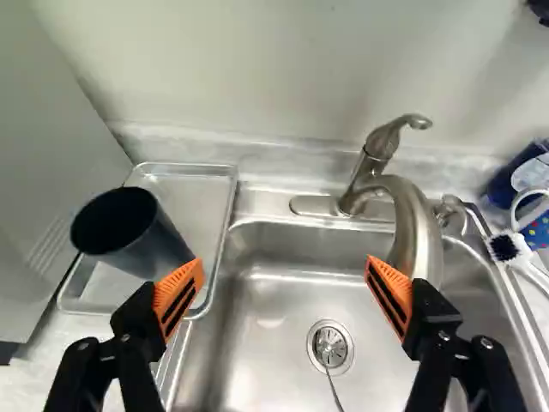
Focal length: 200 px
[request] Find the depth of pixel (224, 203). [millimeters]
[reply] Around 440 millimeters.
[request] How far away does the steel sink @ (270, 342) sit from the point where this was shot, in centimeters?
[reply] Around 48.9 centimeters.
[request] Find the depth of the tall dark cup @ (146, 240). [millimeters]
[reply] Around 216 millimeters.
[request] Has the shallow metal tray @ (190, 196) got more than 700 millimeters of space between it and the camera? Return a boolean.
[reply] False
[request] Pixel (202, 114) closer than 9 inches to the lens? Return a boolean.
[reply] False
